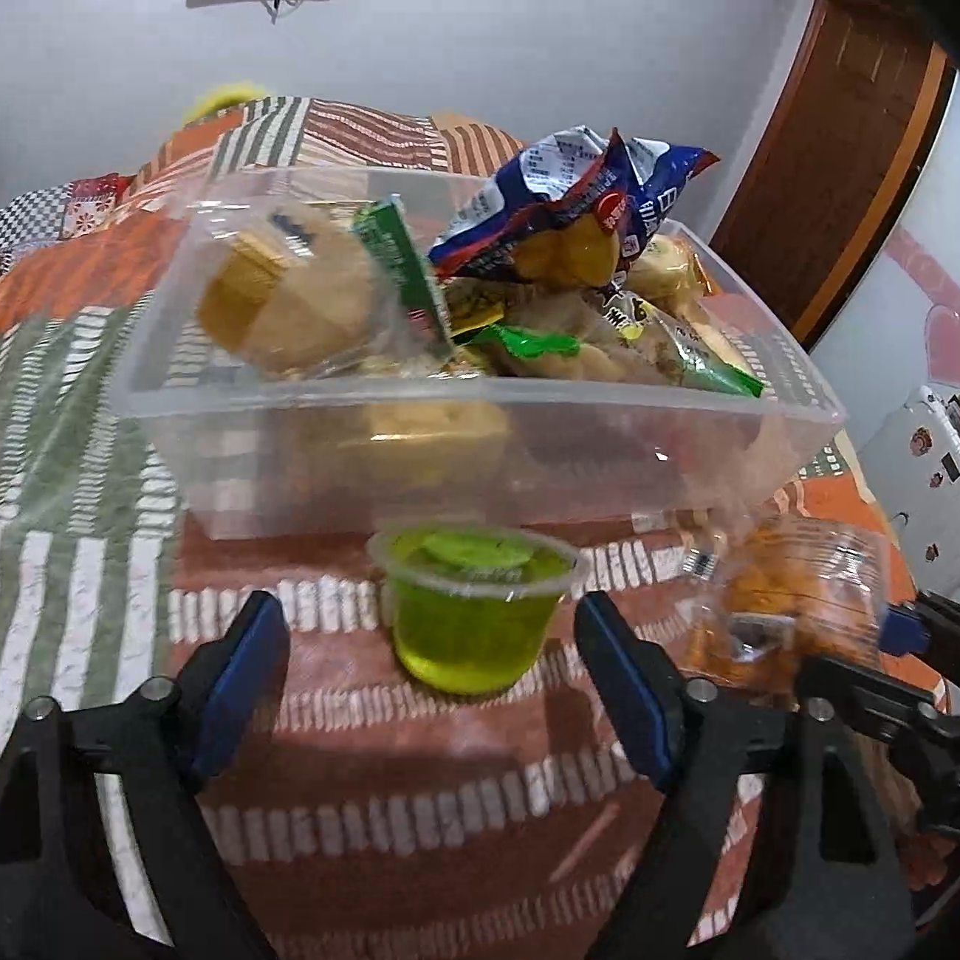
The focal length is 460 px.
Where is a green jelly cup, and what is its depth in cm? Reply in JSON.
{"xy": [475, 605], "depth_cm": 10.1}
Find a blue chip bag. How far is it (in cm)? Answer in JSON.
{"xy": [585, 199], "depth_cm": 11.4}
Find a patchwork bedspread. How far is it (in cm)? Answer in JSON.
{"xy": [61, 458], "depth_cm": 13.6}
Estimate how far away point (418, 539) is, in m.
0.120
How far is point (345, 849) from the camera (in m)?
0.086
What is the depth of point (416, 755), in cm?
10.6
